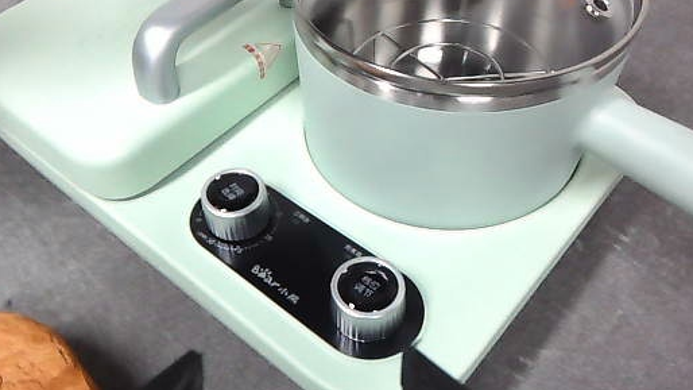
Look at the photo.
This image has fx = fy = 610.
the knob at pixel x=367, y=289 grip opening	3 centimetres
